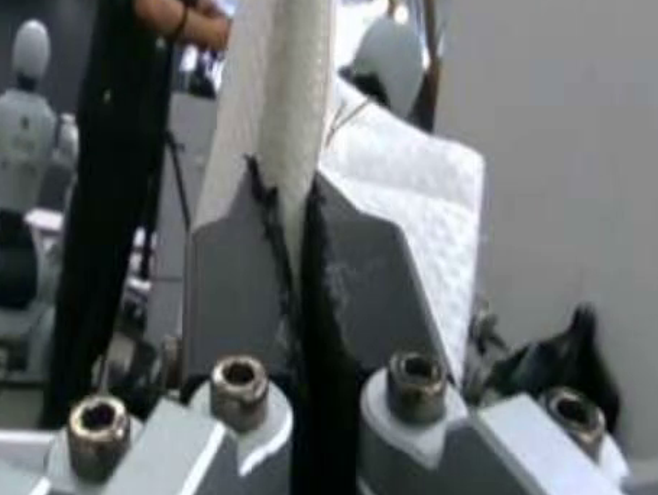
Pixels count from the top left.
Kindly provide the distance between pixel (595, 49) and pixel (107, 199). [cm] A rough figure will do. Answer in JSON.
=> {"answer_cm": 147}
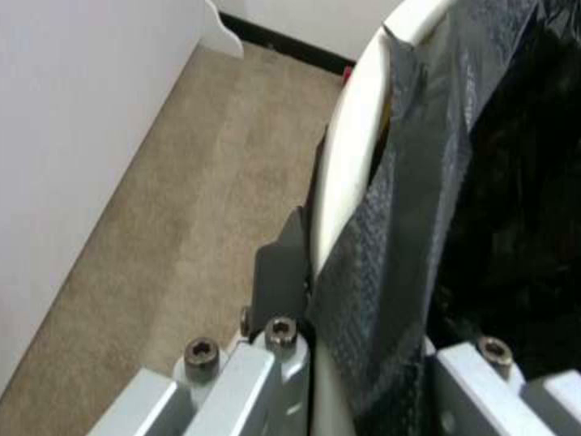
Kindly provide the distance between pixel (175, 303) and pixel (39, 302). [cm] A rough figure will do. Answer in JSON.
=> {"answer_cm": 19}
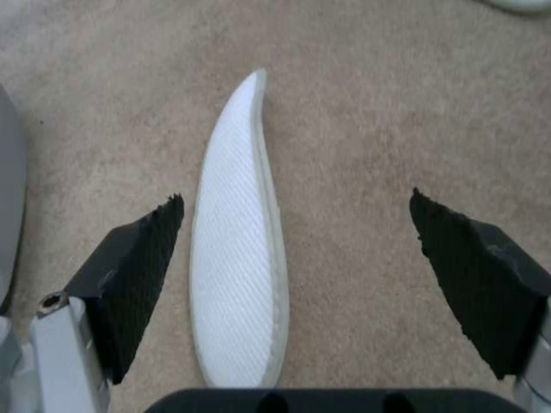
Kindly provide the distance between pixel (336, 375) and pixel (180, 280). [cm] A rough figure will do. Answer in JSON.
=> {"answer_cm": 16}
